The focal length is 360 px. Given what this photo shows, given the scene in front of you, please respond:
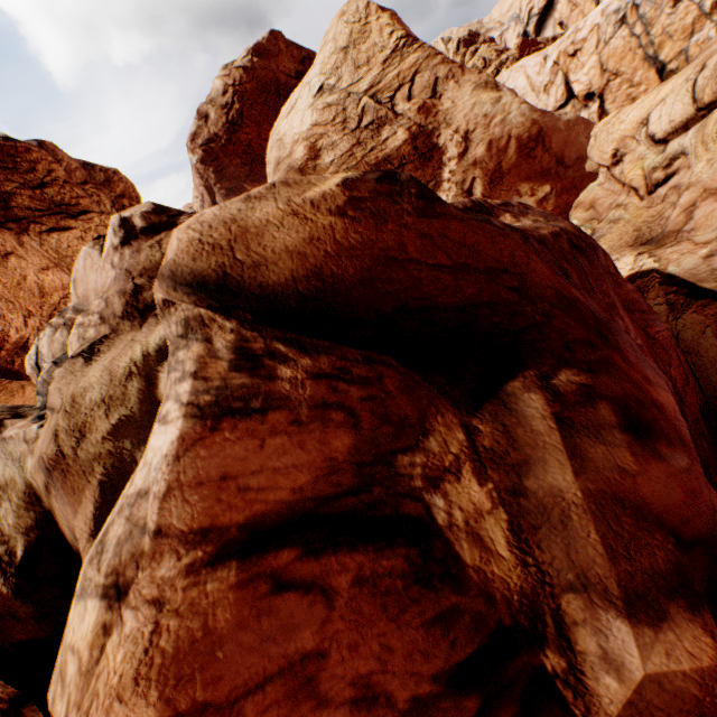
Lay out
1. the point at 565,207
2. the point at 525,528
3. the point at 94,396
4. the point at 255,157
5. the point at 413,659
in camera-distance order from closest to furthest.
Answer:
the point at 413,659, the point at 525,528, the point at 94,396, the point at 565,207, the point at 255,157

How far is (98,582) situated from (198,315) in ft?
10.0

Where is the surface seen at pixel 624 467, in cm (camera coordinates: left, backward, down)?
(-321, -432, 132)

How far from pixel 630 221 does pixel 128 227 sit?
22.4 m

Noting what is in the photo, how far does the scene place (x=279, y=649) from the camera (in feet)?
10.3

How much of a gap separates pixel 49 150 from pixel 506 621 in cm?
3607

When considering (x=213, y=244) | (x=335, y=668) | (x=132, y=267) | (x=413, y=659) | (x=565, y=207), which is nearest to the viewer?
(x=335, y=668)

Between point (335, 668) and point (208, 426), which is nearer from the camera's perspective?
point (335, 668)

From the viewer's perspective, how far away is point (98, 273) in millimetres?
8875

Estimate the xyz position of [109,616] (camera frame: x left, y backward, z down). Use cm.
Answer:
(210, -302, 218)

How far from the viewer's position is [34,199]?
75.7 feet

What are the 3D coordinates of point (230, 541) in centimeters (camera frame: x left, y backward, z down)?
(127, -356, 182)

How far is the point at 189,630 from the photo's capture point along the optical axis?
297 cm

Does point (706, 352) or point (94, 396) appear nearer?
point (94, 396)

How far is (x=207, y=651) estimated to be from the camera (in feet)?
9.53

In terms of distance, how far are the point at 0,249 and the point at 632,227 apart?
34.8 m

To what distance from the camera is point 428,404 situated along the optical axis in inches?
189

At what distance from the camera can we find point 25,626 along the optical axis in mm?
6066

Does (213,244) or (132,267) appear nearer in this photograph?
(213,244)

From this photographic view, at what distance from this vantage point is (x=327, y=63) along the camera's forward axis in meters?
32.3

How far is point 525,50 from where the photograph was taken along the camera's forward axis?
198 ft

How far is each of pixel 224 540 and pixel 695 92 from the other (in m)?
21.8

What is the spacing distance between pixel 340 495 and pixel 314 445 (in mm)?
658
